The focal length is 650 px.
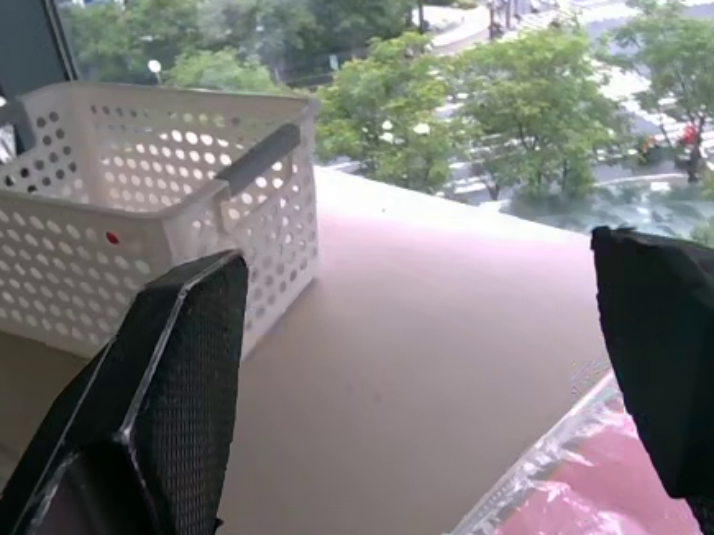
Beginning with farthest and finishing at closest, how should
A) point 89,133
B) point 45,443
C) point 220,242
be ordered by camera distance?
point 89,133 > point 220,242 > point 45,443

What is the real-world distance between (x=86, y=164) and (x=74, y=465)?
545 millimetres

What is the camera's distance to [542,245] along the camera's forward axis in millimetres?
581

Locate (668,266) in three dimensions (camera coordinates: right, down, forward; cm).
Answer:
(3.9, 0.0, 8.0)

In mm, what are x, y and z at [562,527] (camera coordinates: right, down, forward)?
(100, 128, 325)

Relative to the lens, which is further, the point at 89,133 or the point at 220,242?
the point at 89,133

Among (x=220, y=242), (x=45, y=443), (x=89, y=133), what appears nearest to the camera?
(x=45, y=443)

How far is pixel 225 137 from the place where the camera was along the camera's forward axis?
51.8cm

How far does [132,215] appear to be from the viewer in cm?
34.9

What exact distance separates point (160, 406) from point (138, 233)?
1.016 feet

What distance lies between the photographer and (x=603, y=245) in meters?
0.098

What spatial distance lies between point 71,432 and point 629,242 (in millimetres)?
74

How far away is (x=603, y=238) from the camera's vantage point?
0.099m

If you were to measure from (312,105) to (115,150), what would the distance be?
209 millimetres

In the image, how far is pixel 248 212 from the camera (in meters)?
0.433

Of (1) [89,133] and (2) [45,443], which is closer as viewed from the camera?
(2) [45,443]

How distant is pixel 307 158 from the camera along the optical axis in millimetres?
461

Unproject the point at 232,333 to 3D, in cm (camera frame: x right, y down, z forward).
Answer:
(-1.9, 1.0, 9.6)

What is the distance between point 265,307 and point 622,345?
41.3 cm

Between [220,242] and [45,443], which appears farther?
[220,242]

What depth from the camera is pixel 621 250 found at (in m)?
0.092

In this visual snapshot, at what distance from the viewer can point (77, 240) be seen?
0.384 m

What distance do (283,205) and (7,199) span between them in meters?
0.176
